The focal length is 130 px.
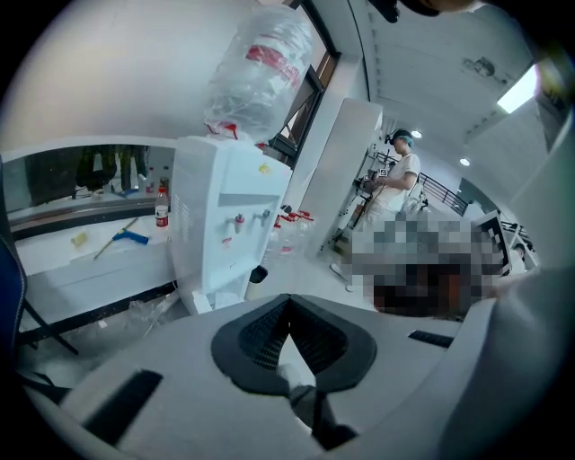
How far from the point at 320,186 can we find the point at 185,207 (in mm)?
1301

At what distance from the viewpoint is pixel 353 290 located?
4.097 ft

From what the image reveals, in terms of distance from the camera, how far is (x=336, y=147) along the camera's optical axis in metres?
1.23

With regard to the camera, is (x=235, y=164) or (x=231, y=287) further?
(x=231, y=287)

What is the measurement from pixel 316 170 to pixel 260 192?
1198mm

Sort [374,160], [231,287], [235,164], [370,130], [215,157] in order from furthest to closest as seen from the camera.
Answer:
1. [374,160]
2. [370,130]
3. [231,287]
4. [235,164]
5. [215,157]

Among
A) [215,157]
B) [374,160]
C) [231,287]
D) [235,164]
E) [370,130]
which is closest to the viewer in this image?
[215,157]

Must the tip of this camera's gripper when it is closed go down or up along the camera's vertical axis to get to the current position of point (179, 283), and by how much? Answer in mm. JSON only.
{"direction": "down", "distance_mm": 226}

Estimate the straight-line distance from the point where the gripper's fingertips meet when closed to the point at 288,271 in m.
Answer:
1.19

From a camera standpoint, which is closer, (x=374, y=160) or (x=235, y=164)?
(x=235, y=164)

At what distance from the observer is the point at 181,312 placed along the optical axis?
0.57 m

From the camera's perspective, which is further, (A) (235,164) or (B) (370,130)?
(B) (370,130)

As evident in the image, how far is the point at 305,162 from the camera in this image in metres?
1.41

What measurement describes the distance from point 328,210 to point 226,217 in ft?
3.95

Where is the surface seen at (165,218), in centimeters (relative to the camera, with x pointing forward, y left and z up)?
(53.6, 60.2, 4.6)

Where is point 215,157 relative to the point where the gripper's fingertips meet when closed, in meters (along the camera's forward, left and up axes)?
(0.109, 0.143, 0.185)

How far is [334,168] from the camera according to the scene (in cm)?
128.2

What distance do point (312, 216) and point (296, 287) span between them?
2.523 feet

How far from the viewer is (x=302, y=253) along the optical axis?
1.55 meters

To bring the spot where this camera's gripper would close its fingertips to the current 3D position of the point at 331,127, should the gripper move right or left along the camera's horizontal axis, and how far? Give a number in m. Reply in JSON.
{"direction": "right", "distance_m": 0.452}

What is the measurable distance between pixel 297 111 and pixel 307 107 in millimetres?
124

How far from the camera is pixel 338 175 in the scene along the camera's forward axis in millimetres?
1278

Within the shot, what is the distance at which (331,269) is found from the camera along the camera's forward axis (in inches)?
60.75

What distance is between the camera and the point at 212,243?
13.77 inches

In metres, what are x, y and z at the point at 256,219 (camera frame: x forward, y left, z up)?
(0.477, 0.112, 0.030)

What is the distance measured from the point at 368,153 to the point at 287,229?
1.24m

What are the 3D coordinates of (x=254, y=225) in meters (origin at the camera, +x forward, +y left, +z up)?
(0.484, 0.120, 0.008)
